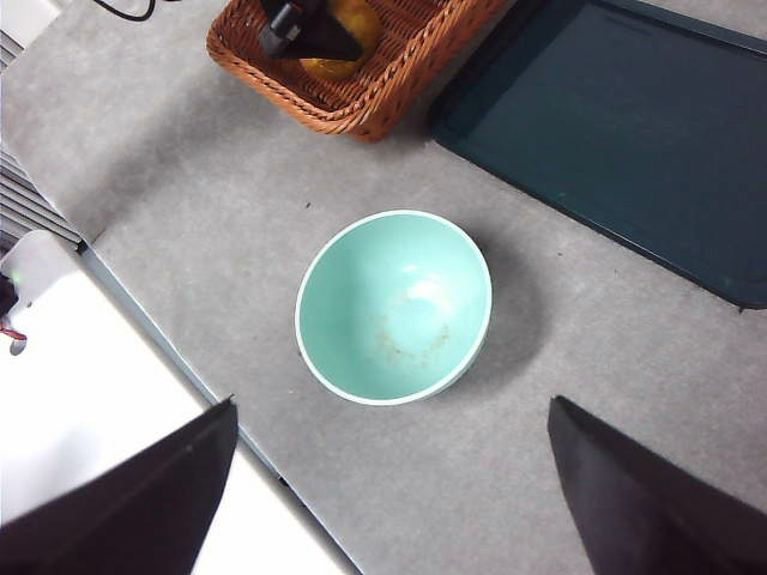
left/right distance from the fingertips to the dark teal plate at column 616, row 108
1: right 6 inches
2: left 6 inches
1
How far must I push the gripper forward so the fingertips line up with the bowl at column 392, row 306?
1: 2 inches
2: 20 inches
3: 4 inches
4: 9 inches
4
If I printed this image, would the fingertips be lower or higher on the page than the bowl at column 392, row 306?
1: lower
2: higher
1
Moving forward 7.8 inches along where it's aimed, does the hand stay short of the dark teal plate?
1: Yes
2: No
1
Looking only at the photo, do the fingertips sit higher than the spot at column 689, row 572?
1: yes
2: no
1
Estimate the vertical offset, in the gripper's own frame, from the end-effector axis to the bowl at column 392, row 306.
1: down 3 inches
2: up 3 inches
1
